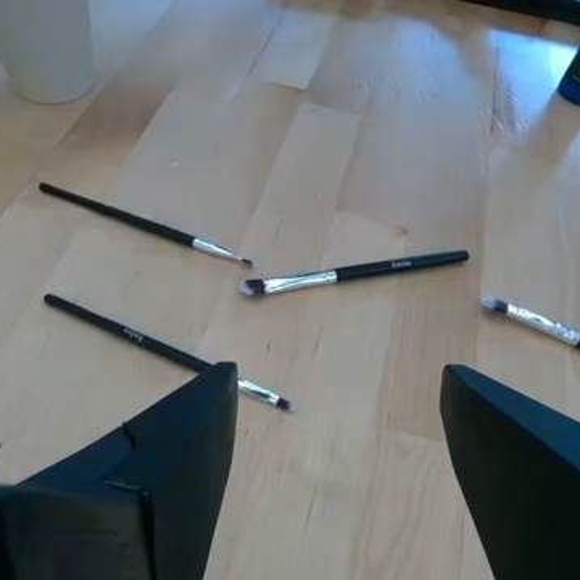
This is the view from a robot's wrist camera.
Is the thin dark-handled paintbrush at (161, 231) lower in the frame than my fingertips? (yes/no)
no
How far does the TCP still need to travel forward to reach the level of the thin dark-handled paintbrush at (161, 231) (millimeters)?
202 mm
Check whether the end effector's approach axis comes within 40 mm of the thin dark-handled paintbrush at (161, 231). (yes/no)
no
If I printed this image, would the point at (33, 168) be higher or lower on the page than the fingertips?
higher
